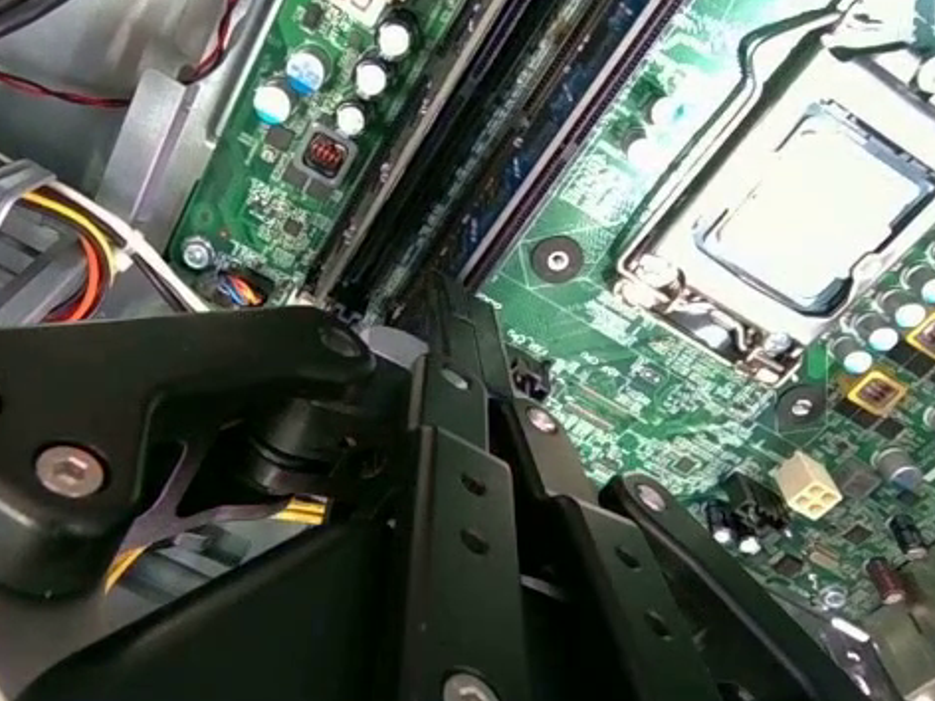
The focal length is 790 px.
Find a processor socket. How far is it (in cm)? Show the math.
Position in the image: (836, 153)
Edge pixels: (713, 351), (901, 50)
Apparent span = √((901 - 713)² + (351 - 50)²) = 355 px
Real span ≈ 7.2 cm
Depth = focal length × real span / apparent span = 790 × 7.2 / 355 = 16.0 cm
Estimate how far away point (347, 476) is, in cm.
11.8
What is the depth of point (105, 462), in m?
0.078
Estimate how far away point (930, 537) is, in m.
0.217
